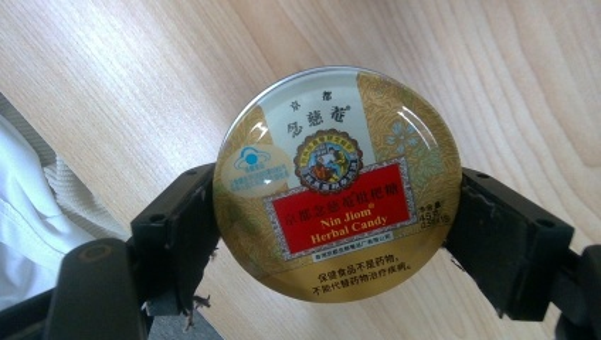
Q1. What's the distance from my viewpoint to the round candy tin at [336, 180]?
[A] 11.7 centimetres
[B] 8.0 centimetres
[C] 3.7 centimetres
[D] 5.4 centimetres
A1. [B]

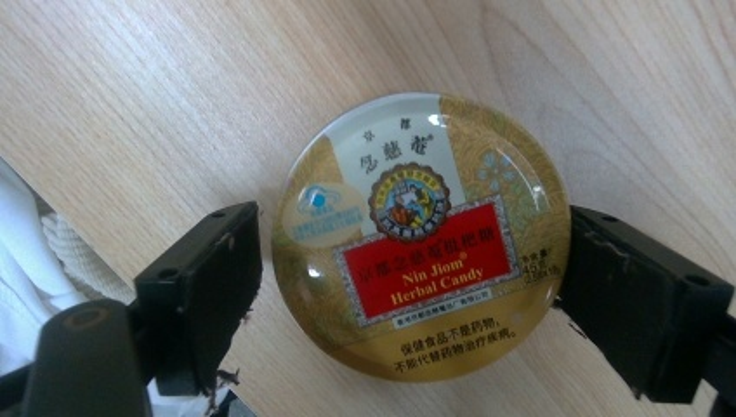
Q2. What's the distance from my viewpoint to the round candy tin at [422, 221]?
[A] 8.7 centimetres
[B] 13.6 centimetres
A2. [A]

